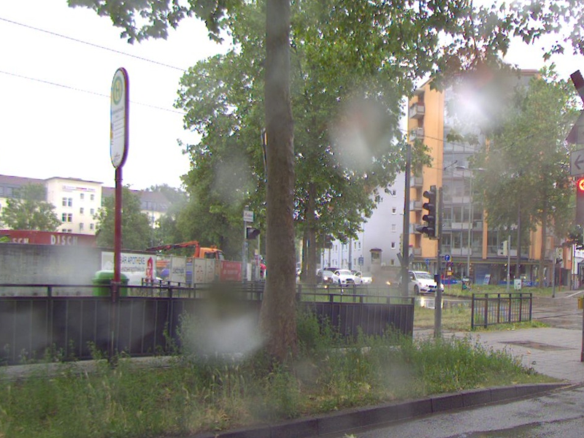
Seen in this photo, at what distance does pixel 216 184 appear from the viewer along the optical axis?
2898cm

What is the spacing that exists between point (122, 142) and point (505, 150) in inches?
1776

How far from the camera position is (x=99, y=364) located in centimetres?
627

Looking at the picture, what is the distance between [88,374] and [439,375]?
13.6 ft

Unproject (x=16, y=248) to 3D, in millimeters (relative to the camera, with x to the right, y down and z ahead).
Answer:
(-7673, 850, 17884)

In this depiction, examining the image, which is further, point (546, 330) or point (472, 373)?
point (546, 330)

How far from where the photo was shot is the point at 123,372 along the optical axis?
6.65 m

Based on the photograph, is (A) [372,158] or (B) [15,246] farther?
(A) [372,158]

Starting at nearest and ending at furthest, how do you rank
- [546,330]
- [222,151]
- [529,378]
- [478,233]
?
[529,378] → [546,330] → [222,151] → [478,233]

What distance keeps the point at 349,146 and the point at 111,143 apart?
23.3 metres

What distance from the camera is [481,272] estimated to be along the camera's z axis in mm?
65988

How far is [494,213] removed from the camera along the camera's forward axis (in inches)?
2126

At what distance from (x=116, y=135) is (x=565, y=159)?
24.5 feet

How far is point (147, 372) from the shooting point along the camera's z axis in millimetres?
6981

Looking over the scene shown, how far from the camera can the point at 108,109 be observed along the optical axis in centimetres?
784

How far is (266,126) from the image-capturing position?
7.33 m

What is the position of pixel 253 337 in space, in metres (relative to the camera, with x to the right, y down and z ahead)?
(-0.43, 1.31, 6.93)

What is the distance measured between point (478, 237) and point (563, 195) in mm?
56803

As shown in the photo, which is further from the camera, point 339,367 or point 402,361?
point 402,361

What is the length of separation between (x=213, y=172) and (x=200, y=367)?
904 inches

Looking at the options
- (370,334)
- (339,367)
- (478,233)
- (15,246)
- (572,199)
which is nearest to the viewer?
(339,367)

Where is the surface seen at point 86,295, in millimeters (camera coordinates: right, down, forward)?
(-2424, 892, 7437)

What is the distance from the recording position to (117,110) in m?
7.71
